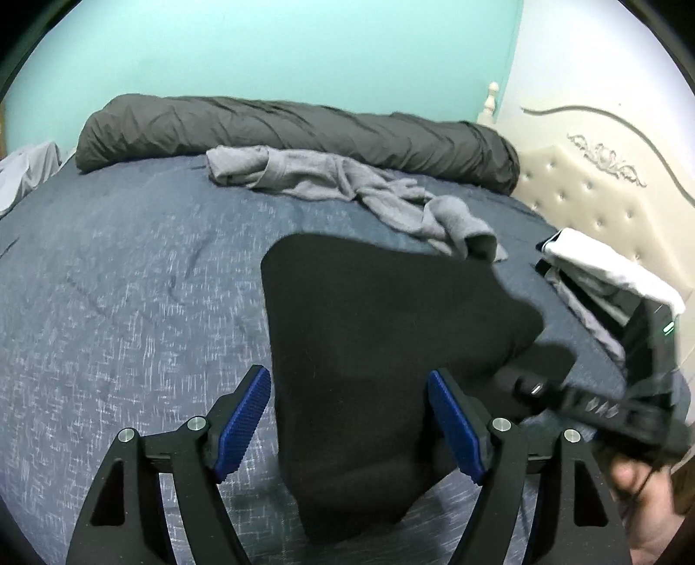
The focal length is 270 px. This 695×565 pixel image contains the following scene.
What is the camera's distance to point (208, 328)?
0.743 ft

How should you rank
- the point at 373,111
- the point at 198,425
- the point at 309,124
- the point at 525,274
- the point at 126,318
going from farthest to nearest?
the point at 373,111 > the point at 309,124 > the point at 525,274 > the point at 126,318 > the point at 198,425

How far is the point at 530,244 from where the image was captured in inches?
25.02

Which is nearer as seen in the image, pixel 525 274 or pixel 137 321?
pixel 137 321

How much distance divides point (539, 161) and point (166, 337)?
4.189 ft

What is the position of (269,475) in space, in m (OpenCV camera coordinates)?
(-0.056, 0.128, 0.153)

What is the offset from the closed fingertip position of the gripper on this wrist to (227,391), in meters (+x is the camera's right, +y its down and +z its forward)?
(-0.096, 0.042, 0.058)

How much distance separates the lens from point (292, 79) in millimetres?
788

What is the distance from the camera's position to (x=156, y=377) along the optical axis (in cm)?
17.5

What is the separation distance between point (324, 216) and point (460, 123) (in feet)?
3.158

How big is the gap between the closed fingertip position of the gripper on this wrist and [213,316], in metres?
0.172

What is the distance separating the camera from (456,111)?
1.014 meters

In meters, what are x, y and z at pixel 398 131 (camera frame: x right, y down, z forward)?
(0.181, -0.600, 0.830)

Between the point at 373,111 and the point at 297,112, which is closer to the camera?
the point at 297,112

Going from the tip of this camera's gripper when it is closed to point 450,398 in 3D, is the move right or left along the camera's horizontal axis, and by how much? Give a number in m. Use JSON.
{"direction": "right", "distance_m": 0.038}

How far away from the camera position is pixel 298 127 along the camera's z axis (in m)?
0.716

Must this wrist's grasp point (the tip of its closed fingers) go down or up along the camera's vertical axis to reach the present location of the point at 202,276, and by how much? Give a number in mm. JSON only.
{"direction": "up", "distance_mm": 57}

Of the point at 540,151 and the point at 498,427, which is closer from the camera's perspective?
the point at 498,427

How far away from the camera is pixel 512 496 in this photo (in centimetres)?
4.1

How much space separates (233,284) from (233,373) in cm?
11.4

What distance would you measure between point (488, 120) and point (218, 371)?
59.82 inches

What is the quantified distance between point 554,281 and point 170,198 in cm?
81.6

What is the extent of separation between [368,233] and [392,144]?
0.548 metres

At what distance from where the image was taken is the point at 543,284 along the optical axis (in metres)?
0.467

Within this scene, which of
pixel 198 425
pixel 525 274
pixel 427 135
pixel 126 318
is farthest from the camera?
pixel 427 135

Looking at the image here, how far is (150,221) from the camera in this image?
1.119 feet

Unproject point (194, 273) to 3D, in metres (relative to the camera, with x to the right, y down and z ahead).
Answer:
(-0.181, -0.027, 0.277)
